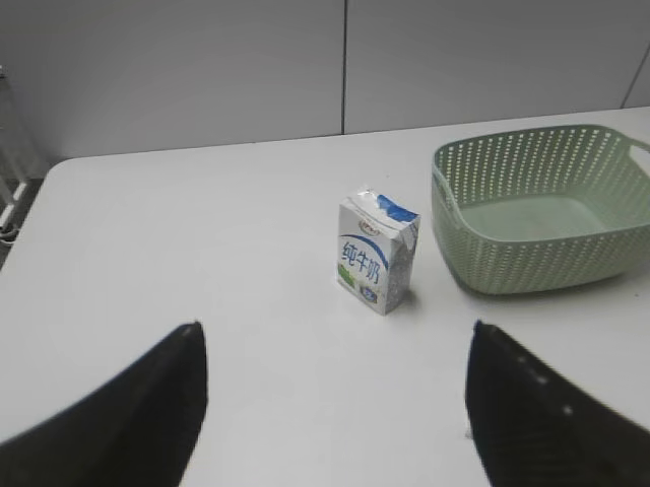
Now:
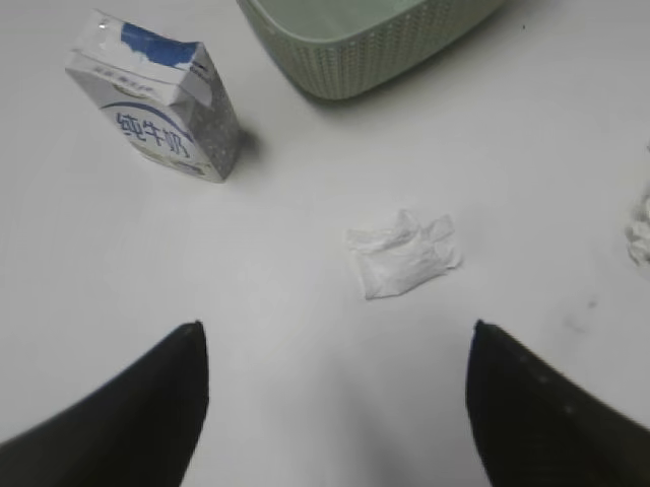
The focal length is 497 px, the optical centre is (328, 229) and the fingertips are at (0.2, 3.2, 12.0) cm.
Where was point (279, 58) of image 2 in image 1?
[453, 249]
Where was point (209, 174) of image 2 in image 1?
[379, 303]
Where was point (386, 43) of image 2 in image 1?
[531, 258]
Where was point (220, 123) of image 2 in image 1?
[405, 270]
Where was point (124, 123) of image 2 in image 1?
[347, 250]
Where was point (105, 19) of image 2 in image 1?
[370, 189]
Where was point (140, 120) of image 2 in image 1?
[359, 250]
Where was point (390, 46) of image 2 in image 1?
[533, 264]
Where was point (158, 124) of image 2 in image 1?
[370, 255]
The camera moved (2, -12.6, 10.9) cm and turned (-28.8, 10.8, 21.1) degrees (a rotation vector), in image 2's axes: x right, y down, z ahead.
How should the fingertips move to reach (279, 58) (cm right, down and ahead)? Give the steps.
In image 1: (453, 249)
Lens distortion: small
Without the rotation = (453, 249) rotated by (28.8, -10.8, -21.1) degrees = (316, -46)
Shift in y = -46 - 58 = -104 px
Pixels from centre = -46 - 229 = -275 px
Depth = (focal length · move down - pixels from centre · move ahead) / shift = (497 · (-12.6) - (-275) · 10.9) / (-104) = (-6262.2 - (-2997.5)) / (-104) = -3264.7 / (-104) = 31.4 cm
Right of the camera = (x - centre x) · depth / focal length = (279 - 328) · 31.4 / 497 = -3.1 cm
Down from the camera = (y - centre y) · depth / focal length = (58 - 229) · 31.4 / 497 = -10.8 cm
Offset = (right, down, depth) - fingertips = (-3.1, -10.8, 31.4) - (0.2, 3.2, 12.0) = (-3.3, -14.0, 19.4) cm
Between the fingers? no
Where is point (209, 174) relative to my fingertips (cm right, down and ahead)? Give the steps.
In image 1: (379, 303)
Lens distortion: small
Without the rotation = (379, 303) rotated by (28.8, -10.8, -21.1) degrees = (261, 43)
Shift in y = 43 - 174 = -131 px
Pixels from centre = 43 - 229 = -186 px
Depth = (focal length · move down - pixels from centre · move ahead) / shift = (497 · (-12.6) - (-186) · 10.9) / (-131) = (-6262.2 - (-2027.4)) / (-131) = -4234.8 / (-131) = 32.3 cm
Right of the camera = (x - centre x) · depth / focal length = (209 - 328) · 32.3 / 497 = -7.7 cm
Down from the camera = (y - centre y) · depth / focal length = (174 - 229) · 32.3 / 497 = -3.6 cm
Offset = (right, down, depth) - fingertips = (-7.7, -3.6, 32.3) - (0.2, 3.2, 12.0) = (-7.9, -6.8, 20.3) cm
Between the fingers? no
